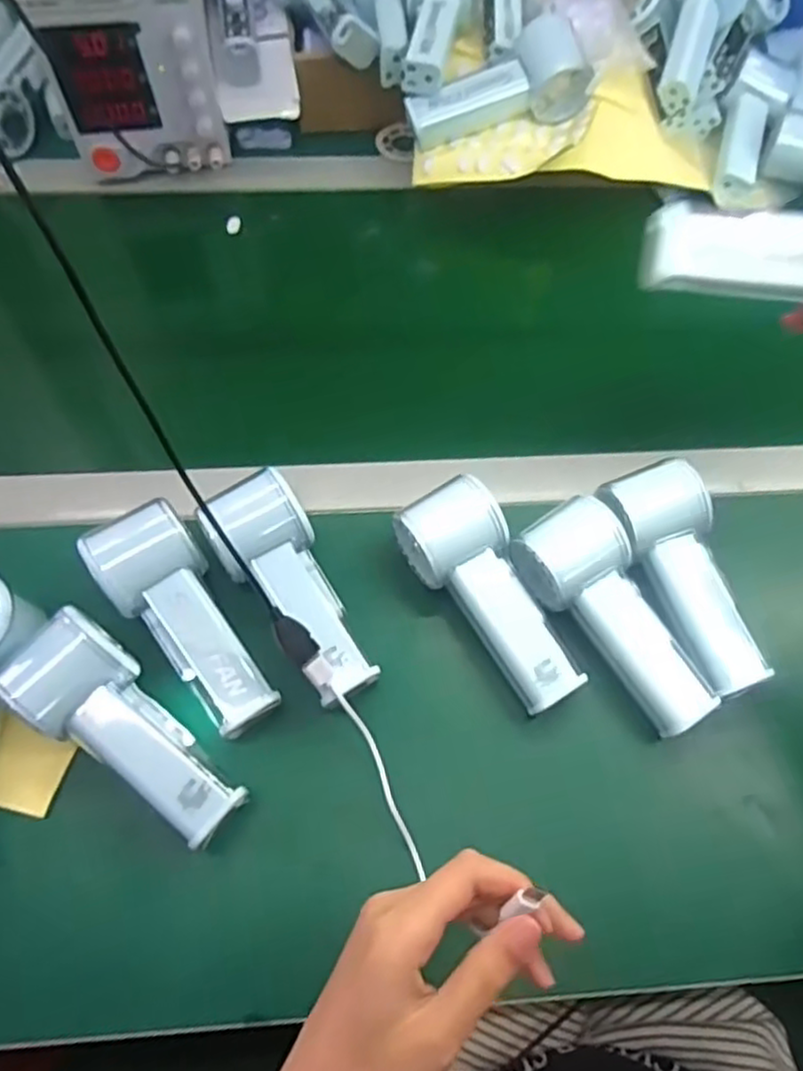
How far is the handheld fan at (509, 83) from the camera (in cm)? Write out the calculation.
Endpoints: (419, 148), (581, 47)
Physical size ~ 16.3 cm
Size in the image = sqrt((581 - 419)**2 + (148 - 47)**2) = 191 px
Focal length ~ 700 px
Distance = focal length * physical size / size in the image = 700 * 16.3 / 191 = 59.7 cm
